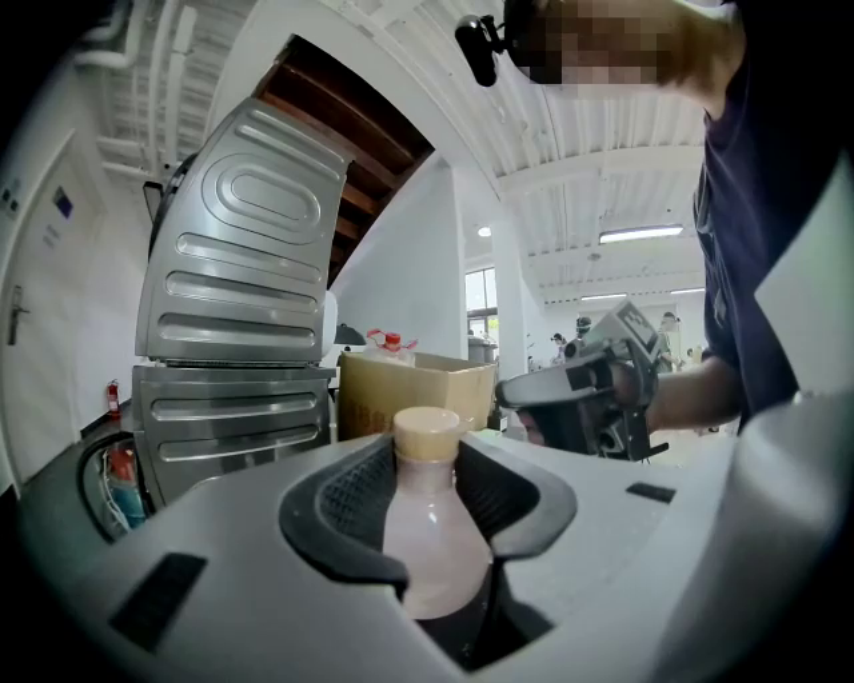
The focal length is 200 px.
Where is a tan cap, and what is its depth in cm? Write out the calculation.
Position in the image: (427, 431)
Endpoints: (394, 434), (461, 434)
Size in pixels = 461 − 394 = 67 px
Physical size ≈ 3.5 cm
Distance = focal length × physical size / size in pixels = 200 × 3.5 / 67 = 10.4 cm
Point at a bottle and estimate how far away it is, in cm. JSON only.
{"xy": [430, 522], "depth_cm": 9.3}
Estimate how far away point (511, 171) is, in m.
1.521
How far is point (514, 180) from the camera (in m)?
1.546
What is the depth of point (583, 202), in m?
1.728
